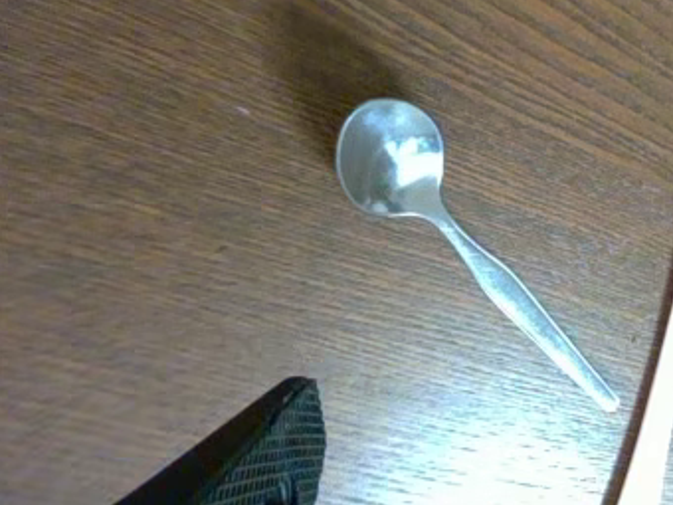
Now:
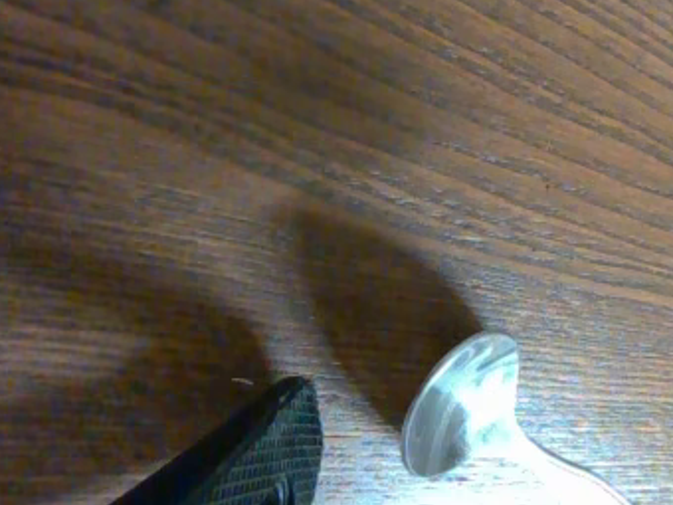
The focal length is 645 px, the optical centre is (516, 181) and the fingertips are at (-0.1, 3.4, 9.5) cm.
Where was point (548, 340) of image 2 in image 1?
[474, 146]
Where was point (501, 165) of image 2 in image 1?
[446, 3]
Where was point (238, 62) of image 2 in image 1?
out of view
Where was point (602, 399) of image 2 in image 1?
[517, 207]
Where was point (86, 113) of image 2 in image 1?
out of view
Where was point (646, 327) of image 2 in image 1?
[562, 161]
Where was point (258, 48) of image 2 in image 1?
out of view
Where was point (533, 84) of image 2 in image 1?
out of view
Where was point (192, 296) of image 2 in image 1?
[216, 45]
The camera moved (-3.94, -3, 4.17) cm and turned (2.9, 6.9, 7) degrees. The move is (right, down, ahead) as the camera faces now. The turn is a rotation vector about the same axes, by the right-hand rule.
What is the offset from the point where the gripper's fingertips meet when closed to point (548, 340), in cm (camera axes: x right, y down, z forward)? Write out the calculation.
In image 1: (474, 146)
Lens distortion: small
Corrected for the turn = (474, 146) rotated by (-2.9, -6.9, -7) degrees = (393, 189)
Parallax in x = 393 - 548 = -155 px
Pixels from centre = 393 - 516 = -123 px
Depth = (focal length * move right - pixels from centre * move ahead) / parallax = (645 * (-3.94) - (-123) * 4.17) / (-155) = (-2541.3 - (-512.91)) / (-155) = -2028.39 / (-155) = 13.1 cm
Right of the camera = (x - centre x) * depth / focal length = (548 - 516) * 13.1 / 645 = 0.6 cm
Down from the camera = (y - centre y) * depth / focal length = (340 - 181) * 13.1 / 645 = 3.2 cm
Offset = (right, down, depth) - fingertips = (0.6, 3.2, 13.1) - (-0.1, 3.4, 9.5) = (0.7, -0.2, 3.6) cm
Between the fingers? no
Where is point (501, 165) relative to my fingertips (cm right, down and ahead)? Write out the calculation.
In image 1: (446, 3)
Lens distortion: small
Corrected for the turn = (446, 3) rotated by (-2.9, -6.9, -7) degrees = (348, 49)
Parallax in x = 348 - 501 = -153 px
Pixels from centre = 348 - 516 = -168 px
Depth = (focal length * move right - pixels from centre * move ahead) / parallax = (645 * (-3.94) - (-168) * 4.17) / (-153) = (-2541.3 - (-700.56)) / (-153) = -1840.74 / (-153) = 12.0 cm
Right of the camera = (x - centre x) * depth / focal length = (501 - 516) * 12.0 / 645 = -0.3 cm
Down from the camera = (y - centre y) * depth / focal length = (165 - 181) * 12.0 / 645 = -0.3 cm
Offset = (right, down, depth) - fingertips = (-0.3, -0.3, 12.0) - (-0.1, 3.4, 9.5) = (-0.2, -3.7, 2.5) cm
Between the fingers? no
